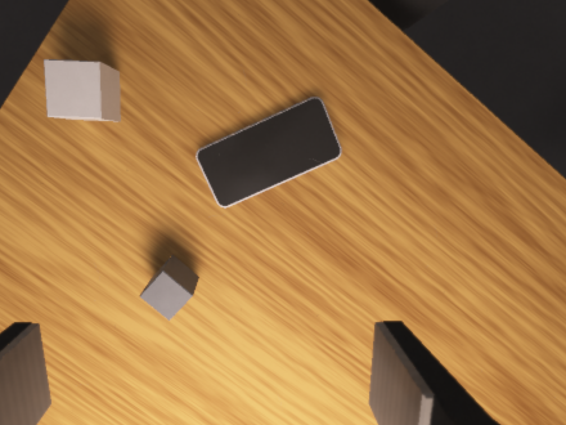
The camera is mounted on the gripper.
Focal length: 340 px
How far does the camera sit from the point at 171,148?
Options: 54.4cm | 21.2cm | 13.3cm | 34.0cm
34.0cm
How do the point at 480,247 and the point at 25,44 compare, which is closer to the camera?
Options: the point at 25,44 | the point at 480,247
the point at 480,247
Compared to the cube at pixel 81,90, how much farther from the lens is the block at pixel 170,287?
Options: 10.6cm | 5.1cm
5.1cm
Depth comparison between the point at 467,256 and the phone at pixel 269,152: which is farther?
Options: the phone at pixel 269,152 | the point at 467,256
the point at 467,256
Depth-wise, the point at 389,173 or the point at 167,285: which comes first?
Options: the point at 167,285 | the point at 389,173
the point at 167,285
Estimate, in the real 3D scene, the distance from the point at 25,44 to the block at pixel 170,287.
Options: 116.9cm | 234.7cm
116.9cm
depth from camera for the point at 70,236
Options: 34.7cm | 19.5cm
34.7cm
